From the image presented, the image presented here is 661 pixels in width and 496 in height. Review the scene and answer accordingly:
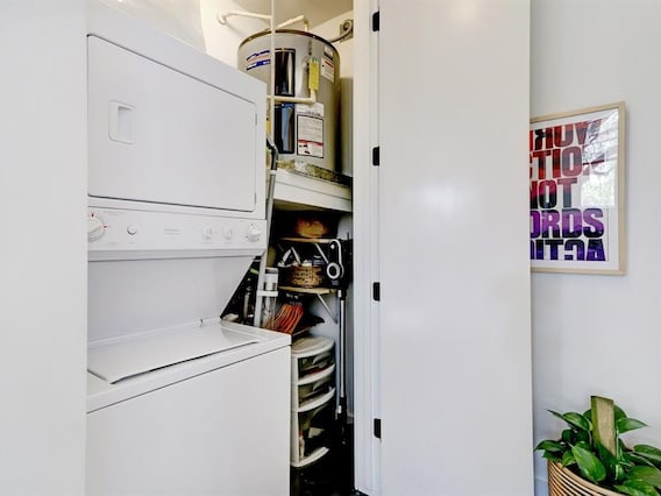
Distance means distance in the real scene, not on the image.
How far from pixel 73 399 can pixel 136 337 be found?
26.8 inches

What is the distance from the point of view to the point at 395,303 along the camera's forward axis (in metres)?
1.69

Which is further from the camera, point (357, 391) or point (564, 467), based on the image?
point (357, 391)

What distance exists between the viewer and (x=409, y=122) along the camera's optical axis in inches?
66.0

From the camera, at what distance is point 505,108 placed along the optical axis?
1433 mm

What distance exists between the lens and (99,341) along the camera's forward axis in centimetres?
122

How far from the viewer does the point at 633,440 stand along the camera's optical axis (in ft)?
4.36

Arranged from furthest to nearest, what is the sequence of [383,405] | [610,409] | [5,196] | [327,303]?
[327,303] > [383,405] > [610,409] > [5,196]

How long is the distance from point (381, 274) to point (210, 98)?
1.08 meters

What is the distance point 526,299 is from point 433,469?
87 cm

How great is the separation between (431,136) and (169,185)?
1.14m

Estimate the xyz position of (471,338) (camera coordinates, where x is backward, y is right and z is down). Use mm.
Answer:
(-1491, 607, 387)

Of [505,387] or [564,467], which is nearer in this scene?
[564,467]

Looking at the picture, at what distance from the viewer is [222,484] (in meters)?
1.20

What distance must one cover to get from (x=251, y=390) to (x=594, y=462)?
3.83 feet

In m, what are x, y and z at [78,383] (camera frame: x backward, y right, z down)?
(-0.69, -0.50, 0.27)

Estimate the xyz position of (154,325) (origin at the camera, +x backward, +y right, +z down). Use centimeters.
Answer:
(-138, -70, 31)

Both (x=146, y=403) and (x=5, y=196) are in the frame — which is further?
(x=146, y=403)

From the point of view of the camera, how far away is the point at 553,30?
150cm

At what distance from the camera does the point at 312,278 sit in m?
2.15

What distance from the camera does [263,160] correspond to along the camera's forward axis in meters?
1.52

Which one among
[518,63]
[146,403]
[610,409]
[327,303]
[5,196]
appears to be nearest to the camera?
[5,196]

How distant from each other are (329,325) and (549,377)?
137cm
